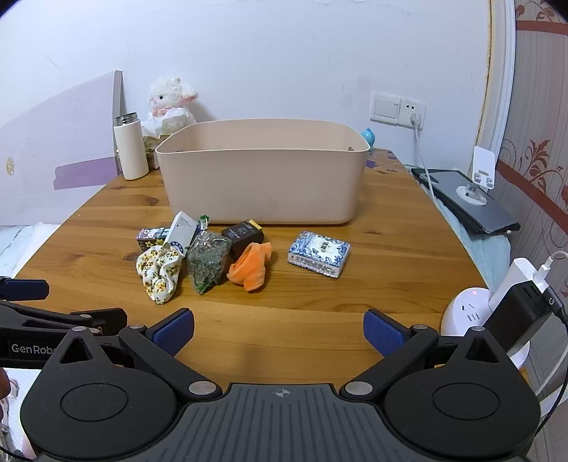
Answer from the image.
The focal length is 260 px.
At which pixel can you see the orange cloth, and how far away, in millimeters? (Use "None" if it's out of view.)
Answer: column 250, row 267, 281 mm
Is the white flask at a shallower depth than the point at column 465, row 158? (Use "None" if it's out of view.)
Answer: Yes.
How much distance separates the camera from the point at column 138, row 198? Reply in plain English.
Answer: From the lens, the point at column 138, row 198 is about 473 mm away.
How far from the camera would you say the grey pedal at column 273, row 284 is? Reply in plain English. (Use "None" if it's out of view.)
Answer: None
